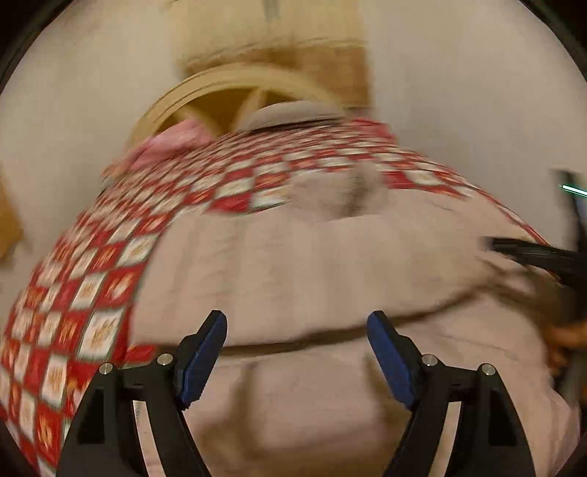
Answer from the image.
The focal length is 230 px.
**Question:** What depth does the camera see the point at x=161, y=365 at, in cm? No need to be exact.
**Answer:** 6 centimeters or so.

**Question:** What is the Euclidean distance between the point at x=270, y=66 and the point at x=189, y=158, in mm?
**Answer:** Roughly 918 millimeters in a straight line.

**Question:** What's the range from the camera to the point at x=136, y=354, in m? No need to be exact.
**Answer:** 0.19 meters or so.

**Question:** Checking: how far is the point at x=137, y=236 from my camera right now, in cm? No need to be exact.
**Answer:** About 39 centimeters.

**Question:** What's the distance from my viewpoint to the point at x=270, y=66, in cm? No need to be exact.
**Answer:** Approximately 116 centimeters.

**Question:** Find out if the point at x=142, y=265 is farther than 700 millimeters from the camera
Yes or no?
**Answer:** No

